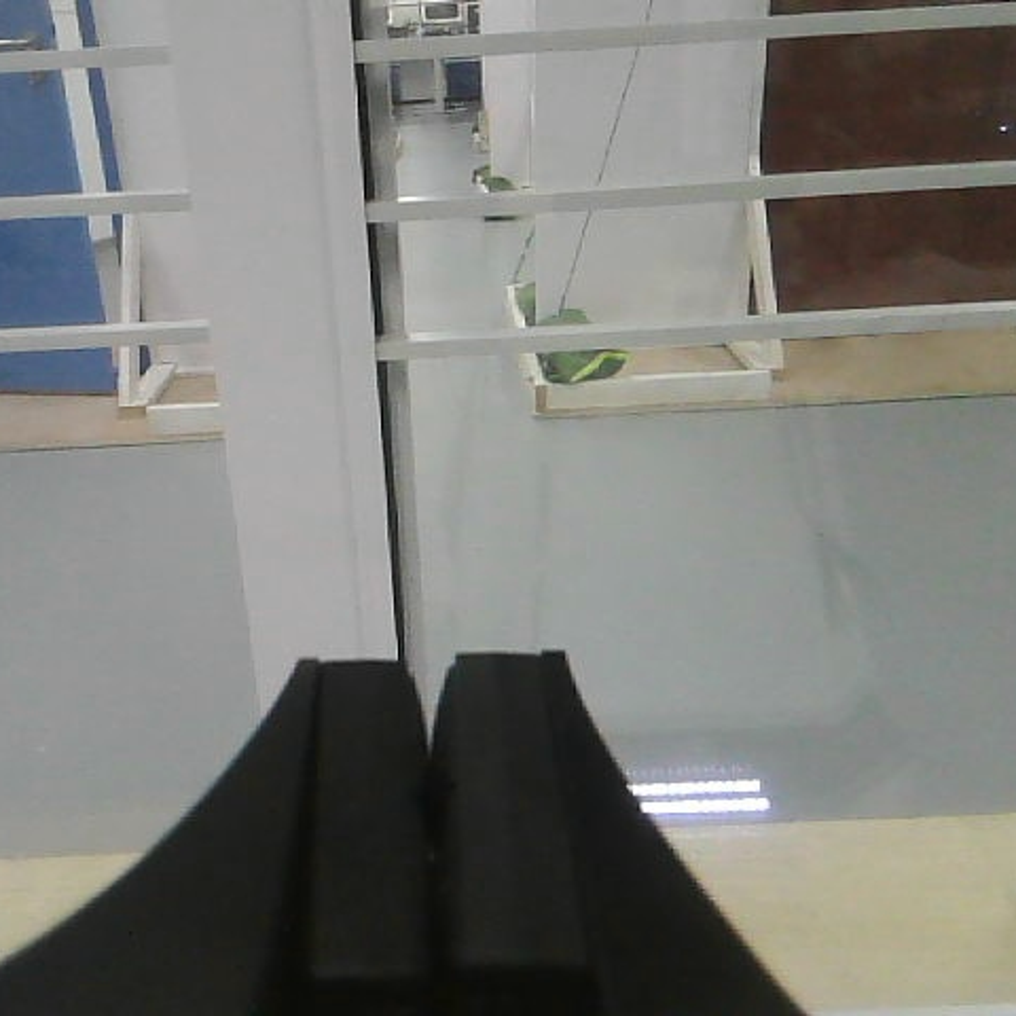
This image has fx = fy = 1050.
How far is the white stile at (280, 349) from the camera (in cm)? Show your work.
True span ≈ 7.7 cm
Edge pixels: (215, 355), (371, 343)
Span in the image = √((371 − 215)² + (355 − 343)²) = 156 px
Distance from the camera = focal length × true span / span in the image = 1050 × 7.7 / 156 = 51.8 cm
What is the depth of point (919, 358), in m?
0.509
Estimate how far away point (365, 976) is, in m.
0.072
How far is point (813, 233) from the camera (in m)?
0.487
